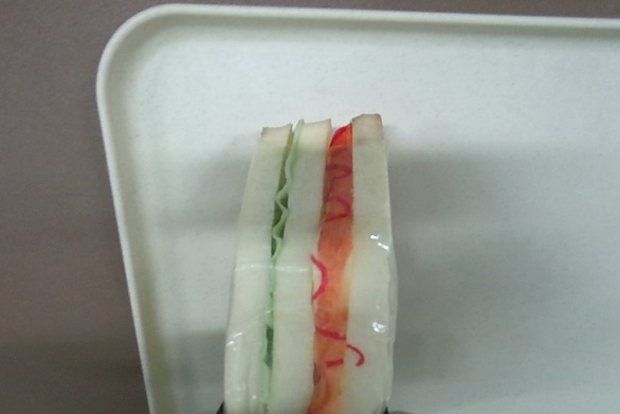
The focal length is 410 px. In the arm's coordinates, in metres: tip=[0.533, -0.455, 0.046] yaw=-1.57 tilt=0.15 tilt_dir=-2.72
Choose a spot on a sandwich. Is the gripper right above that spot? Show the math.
Sandwich: pixel (312, 351)
Spot straight below the gripper: (311, 391)
Offset right in the image ≈ 0.002 m
Offset up in the image ≈ 0.040 m
Image right, in the arm's axes = (cos(yaw), sin(yaw)) = (cos(-1.57), sin(-1.57)) = (0.001, -1.000)
Image up, in the arm's axes = (-sin(yaw), cos(yaw)) = (1.000, 0.001)
Move = offset right * image right + offset up * image up = 0.002 * (0.001, -1.000) + 0.040 * (1.000, 0.001) = (0.040, -0.002) m
Target = tip + move = (0.533, -0.455) + (0.040, -0.002) = (0.573, -0.457) m
Distance to move = sqrt(0.040^2 + (-0.002)^2) = 0.040 m
Lined up (within 0.02 m)? 0.040 >= 0.02, so no
